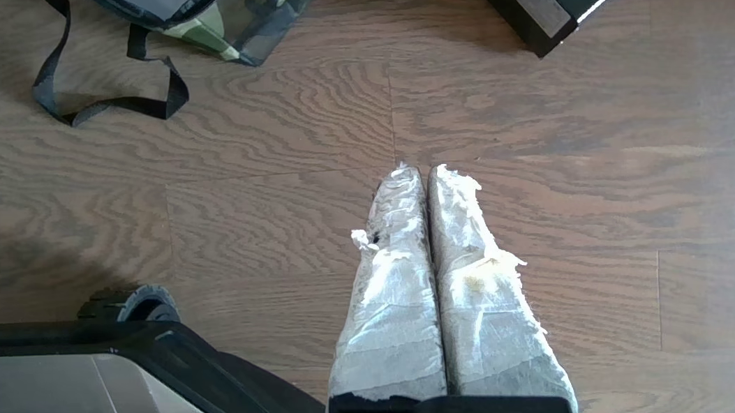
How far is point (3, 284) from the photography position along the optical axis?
62.0 cm

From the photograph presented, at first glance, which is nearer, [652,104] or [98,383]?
[98,383]

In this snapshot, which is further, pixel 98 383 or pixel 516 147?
pixel 516 147

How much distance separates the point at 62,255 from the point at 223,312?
0.232m

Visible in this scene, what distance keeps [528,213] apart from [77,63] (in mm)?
615

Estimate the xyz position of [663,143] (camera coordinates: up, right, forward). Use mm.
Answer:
(77, 362, 530)

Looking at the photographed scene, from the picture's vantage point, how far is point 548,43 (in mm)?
473

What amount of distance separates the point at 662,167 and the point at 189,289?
0.622 metres

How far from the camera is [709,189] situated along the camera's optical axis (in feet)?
1.730

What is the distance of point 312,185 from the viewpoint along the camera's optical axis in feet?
1.892

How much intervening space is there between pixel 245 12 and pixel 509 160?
34.6 cm

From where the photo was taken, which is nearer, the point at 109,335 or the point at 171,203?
the point at 109,335

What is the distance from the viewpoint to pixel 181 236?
596 mm

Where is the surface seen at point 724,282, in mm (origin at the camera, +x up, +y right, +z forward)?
(-95, 446, 534)

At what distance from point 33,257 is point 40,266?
15 millimetres

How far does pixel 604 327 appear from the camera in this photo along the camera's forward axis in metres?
0.550

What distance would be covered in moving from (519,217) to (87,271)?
1.882 feet

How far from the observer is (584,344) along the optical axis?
1.820ft

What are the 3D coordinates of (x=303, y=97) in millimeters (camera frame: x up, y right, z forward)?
(138, -81, 572)

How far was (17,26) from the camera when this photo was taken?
0.601m

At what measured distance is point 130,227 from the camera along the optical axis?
1.974ft
